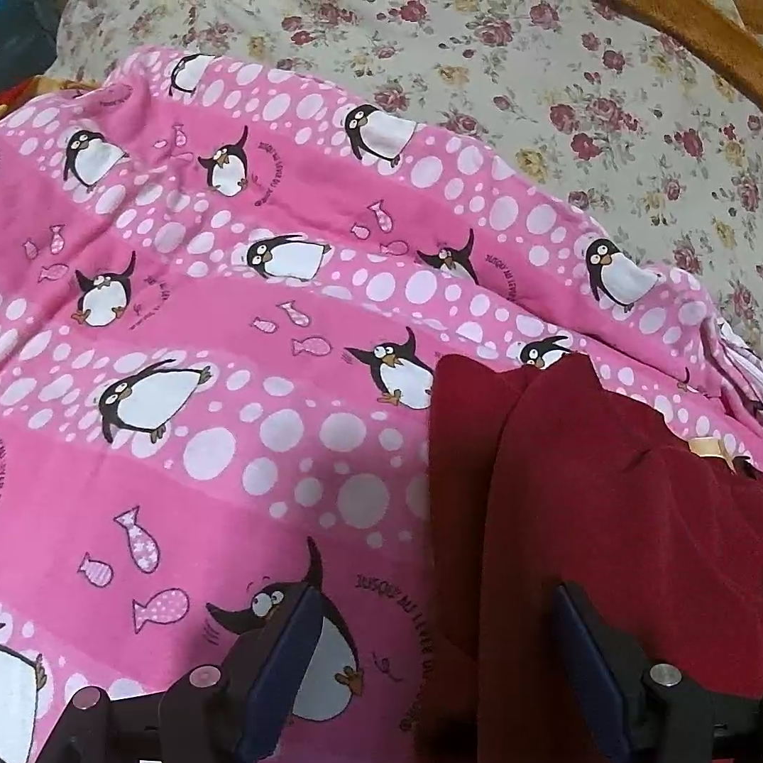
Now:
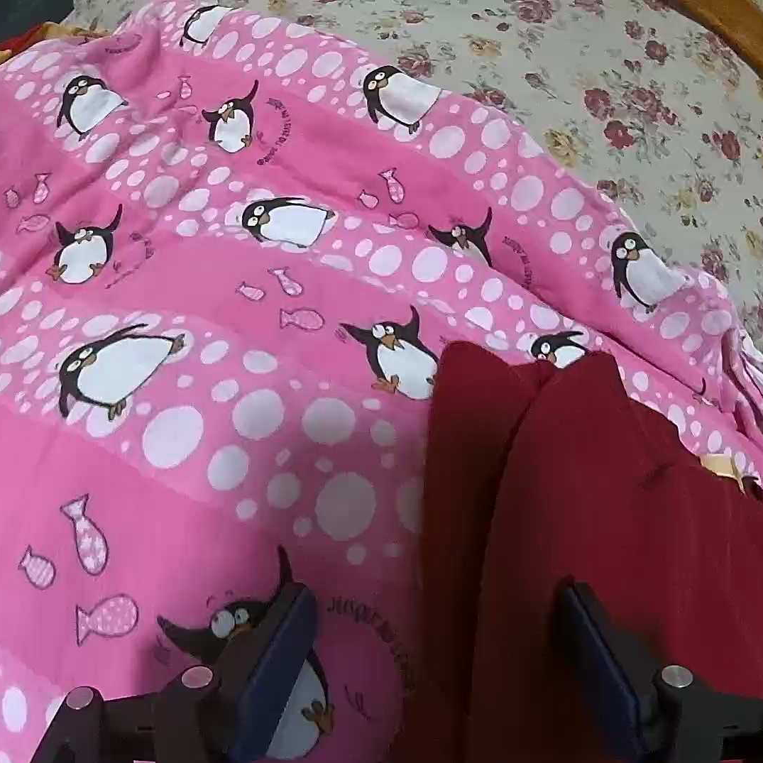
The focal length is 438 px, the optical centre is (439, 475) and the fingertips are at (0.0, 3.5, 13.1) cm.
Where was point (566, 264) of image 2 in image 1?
[546, 274]
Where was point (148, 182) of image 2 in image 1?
[157, 229]
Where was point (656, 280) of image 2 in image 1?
[630, 280]
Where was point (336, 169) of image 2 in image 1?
[328, 205]
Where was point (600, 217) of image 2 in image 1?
[573, 228]
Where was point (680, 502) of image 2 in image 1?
[660, 483]
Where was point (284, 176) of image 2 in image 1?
[282, 215]
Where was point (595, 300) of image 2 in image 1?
[576, 305]
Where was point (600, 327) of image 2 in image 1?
[583, 330]
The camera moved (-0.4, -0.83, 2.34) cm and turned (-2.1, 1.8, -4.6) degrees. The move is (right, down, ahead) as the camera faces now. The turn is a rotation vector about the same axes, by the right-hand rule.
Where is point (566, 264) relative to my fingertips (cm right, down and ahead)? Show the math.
In image 1: (546, 274)
Lens distortion: too large to triangulate
Depth ~ 23.9 cm
Right of the camera ~ 7.8 cm
Down from the camera ~ -13.0 cm
Offset = (right, down, depth) - fingertips = (7.8, -13.0, 23.9) - (0.0, 3.5, 13.1) = (7.8, -16.5, 10.8) cm
Between the fingers? no
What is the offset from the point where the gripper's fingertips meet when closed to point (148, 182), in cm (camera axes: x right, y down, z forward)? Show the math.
In image 1: (157, 229)
Lens distortion: too large to triangulate
Depth ~ 16.7 cm
Right of the camera ~ -16.8 cm
Down from the camera ~ -16.9 cm
Offset = (right, down, depth) - fingertips = (-16.8, -16.9, 16.7) - (0.0, 3.5, 13.1) = (-16.8, -20.4, 3.6) cm
Between the fingers? no
